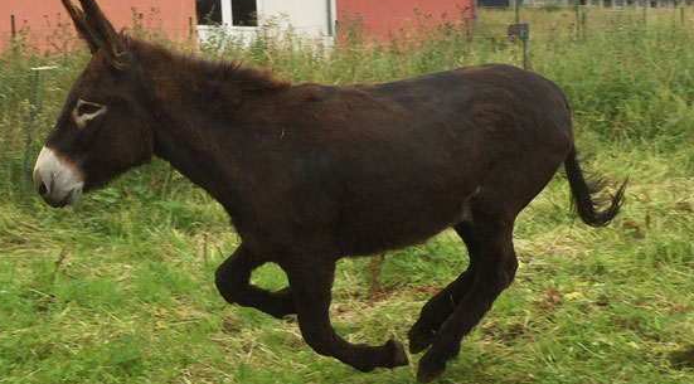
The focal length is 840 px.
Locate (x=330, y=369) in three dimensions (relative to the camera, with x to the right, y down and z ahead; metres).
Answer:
(-0.09, 0.93, 4.39)

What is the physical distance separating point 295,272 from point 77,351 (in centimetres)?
159

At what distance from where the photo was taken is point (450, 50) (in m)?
10.1

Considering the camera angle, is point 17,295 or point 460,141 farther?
point 17,295

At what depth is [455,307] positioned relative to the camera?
4559mm

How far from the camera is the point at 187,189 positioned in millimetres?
7552

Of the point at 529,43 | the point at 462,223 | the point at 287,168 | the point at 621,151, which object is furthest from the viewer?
the point at 529,43

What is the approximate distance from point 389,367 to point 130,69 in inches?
73.5

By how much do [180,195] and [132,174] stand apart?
528mm

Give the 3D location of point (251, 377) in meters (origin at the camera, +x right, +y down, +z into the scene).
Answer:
(-0.49, 0.95, 4.30)

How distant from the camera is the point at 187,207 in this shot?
278 inches

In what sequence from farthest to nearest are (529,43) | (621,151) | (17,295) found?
1. (529,43)
2. (621,151)
3. (17,295)

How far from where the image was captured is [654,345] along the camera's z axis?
4508mm

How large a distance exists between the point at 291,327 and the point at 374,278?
0.83 metres

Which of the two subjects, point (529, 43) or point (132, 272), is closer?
point (132, 272)

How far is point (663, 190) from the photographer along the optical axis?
7403 millimetres

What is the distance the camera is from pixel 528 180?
170 inches

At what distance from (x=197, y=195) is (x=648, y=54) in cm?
574

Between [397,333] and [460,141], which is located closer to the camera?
[460,141]

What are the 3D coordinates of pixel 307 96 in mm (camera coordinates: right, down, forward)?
(-186, -455, 4023)

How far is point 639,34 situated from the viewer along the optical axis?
426 inches

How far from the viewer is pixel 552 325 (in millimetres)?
4886

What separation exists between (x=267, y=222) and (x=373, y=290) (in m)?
2.03
